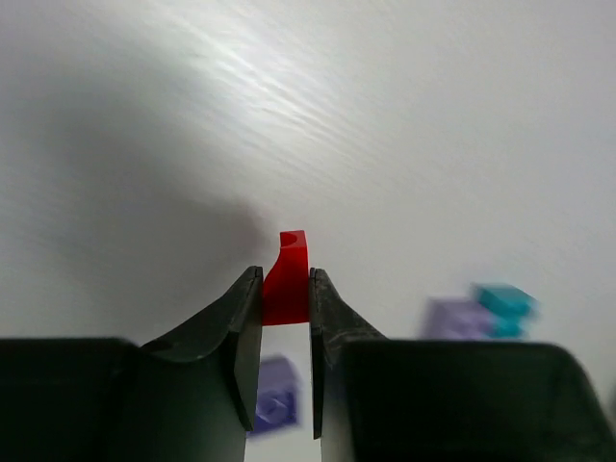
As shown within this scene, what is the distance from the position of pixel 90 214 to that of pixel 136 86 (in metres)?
0.055

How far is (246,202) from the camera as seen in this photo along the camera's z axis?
6.96 inches

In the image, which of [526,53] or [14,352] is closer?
[14,352]

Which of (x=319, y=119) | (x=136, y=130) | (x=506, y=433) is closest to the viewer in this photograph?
(x=506, y=433)

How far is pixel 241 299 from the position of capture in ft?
0.349

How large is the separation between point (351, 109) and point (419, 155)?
48mm

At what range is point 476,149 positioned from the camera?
21.1cm

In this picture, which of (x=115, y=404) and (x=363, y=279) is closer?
(x=115, y=404)

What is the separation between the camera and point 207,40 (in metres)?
0.148

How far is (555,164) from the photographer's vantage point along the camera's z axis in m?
0.237

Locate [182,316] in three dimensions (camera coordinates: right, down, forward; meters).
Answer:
(-0.059, 0.040, 0.187)

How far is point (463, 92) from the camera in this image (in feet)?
0.641

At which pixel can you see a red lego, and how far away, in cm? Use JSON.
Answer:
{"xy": [287, 284], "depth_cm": 13.0}

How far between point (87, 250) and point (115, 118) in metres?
0.057

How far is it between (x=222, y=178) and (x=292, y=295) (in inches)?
2.69

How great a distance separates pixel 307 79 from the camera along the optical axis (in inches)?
6.54

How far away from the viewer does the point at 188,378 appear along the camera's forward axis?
4.7 centimetres

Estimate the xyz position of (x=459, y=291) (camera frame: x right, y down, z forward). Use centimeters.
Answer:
(10.5, 3.7, 24.8)
